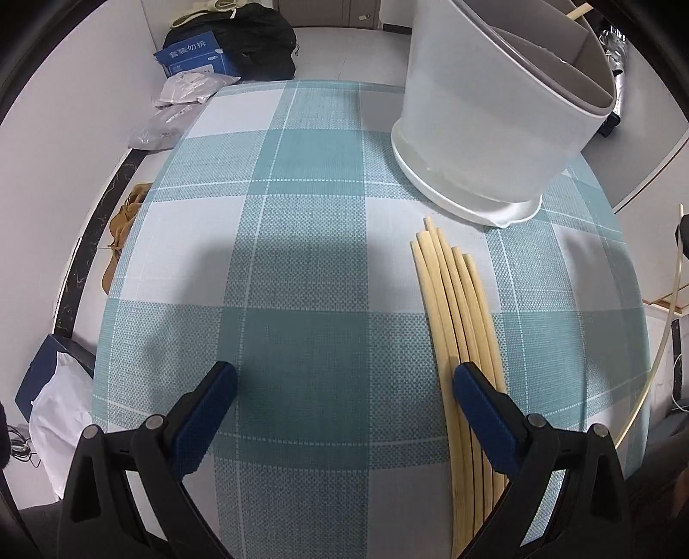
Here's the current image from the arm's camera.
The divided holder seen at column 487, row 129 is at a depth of 85 millimeters.
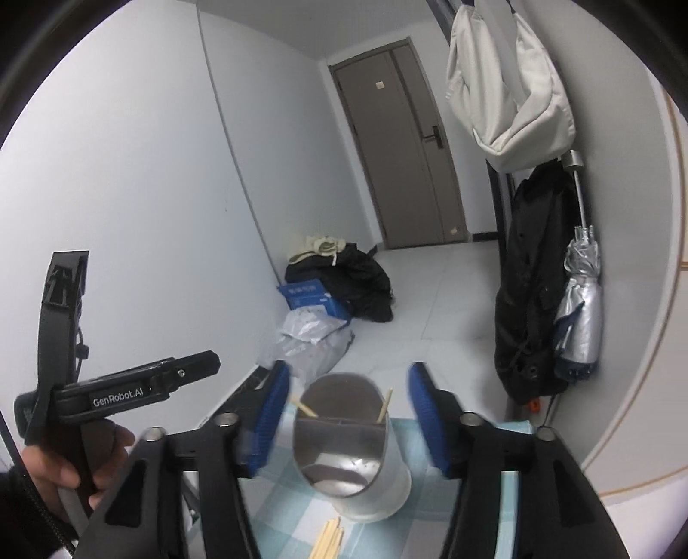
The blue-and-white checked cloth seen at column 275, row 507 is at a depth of 284 millimeters.
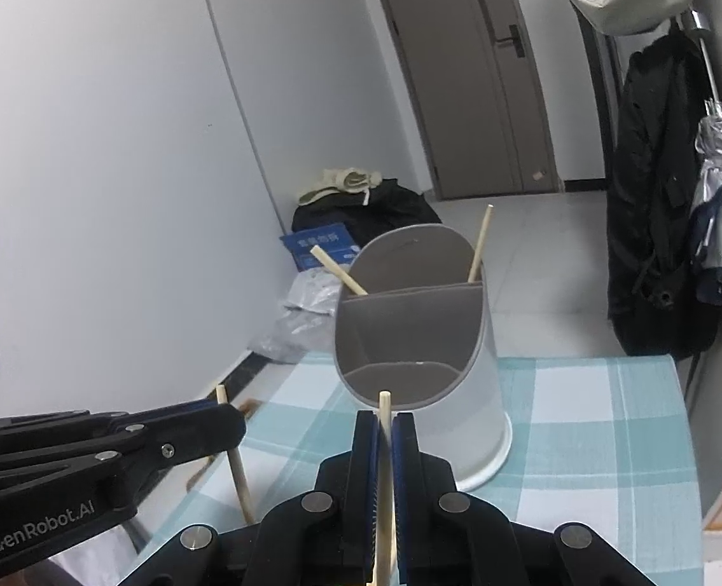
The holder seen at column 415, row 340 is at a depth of 273 millimeters.
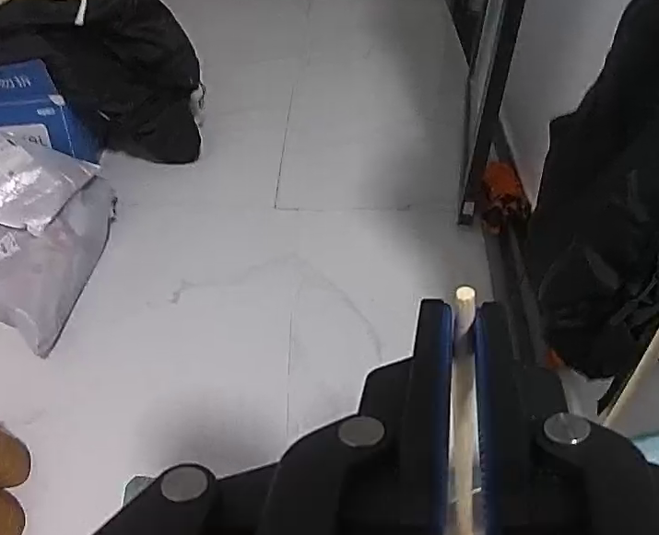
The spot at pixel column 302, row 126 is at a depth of 1424 millimeters.
